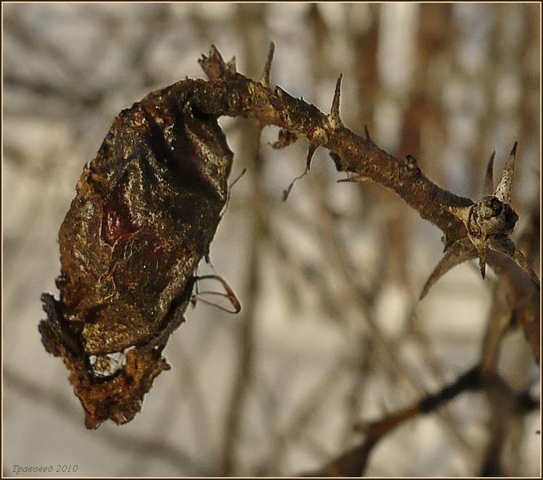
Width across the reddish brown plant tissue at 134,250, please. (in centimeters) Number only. 1.0
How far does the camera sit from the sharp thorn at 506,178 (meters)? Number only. 0.061
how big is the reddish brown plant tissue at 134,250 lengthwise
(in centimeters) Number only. 2.7
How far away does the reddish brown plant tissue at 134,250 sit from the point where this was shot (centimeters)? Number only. 6.4
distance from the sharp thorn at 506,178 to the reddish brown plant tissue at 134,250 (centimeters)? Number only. 2.7
